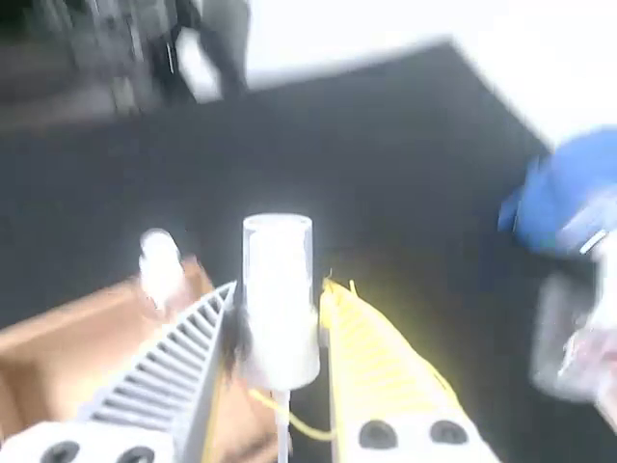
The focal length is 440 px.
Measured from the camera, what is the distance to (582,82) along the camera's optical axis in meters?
0.612

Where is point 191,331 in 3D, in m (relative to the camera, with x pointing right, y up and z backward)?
(-0.026, -0.025, -0.106)

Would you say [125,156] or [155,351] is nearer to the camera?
[155,351]

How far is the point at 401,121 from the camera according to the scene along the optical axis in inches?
24.81

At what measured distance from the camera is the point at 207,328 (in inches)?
4.24

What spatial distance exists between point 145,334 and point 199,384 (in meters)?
0.324

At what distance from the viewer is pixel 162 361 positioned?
9.5cm

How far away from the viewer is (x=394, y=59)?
0.721 metres

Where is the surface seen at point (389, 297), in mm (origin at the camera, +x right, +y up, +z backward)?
(95, -74, -453)

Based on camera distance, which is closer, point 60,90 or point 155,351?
point 155,351

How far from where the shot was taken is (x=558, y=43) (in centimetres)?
61.6

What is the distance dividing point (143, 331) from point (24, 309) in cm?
10.5

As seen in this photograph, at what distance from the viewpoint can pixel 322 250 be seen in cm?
47.3

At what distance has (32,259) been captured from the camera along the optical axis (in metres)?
0.413

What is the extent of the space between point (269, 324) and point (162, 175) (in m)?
0.417

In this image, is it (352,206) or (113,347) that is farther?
(352,206)

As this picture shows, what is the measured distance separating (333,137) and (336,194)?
9.9 cm
